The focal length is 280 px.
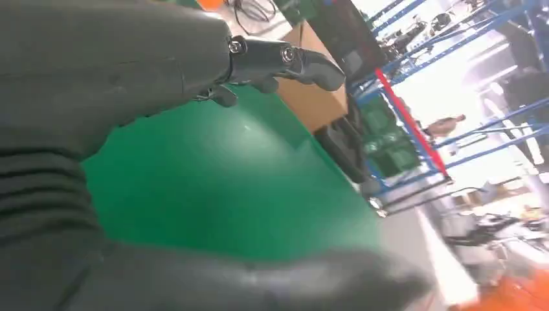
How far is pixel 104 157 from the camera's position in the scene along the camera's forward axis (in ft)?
0.932

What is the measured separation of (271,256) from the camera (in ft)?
1.325

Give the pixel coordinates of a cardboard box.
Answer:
(311, 97)
